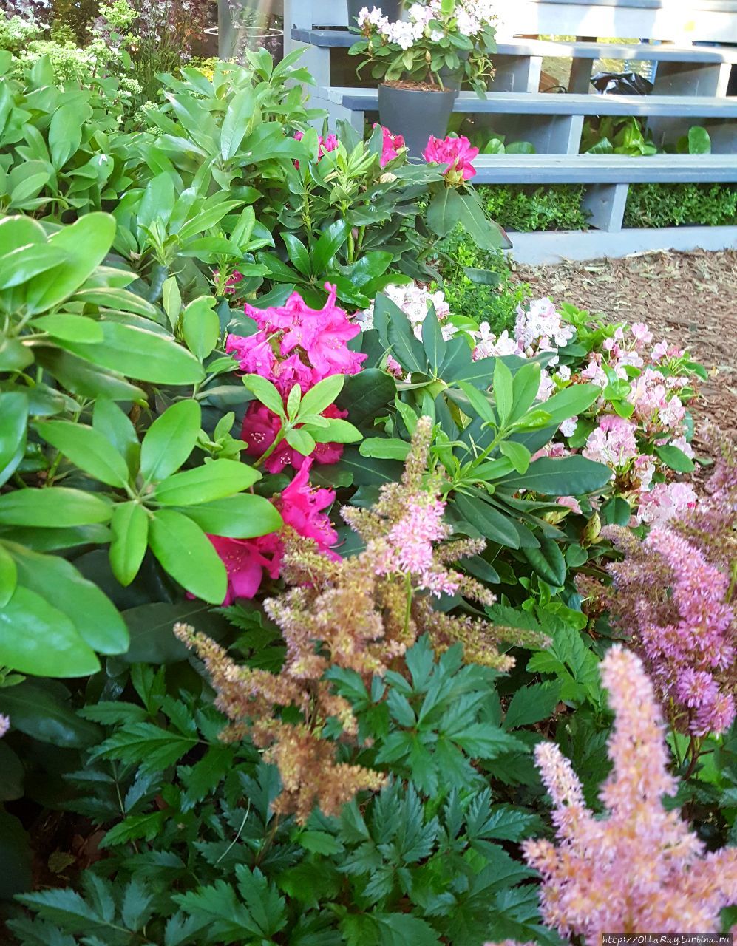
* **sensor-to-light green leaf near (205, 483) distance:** 0.95 m
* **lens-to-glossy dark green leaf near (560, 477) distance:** 1.27 m
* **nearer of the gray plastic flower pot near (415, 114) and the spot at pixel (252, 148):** the spot at pixel (252, 148)
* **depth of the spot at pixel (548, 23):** 4.45 m
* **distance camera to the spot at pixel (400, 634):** 0.94 m
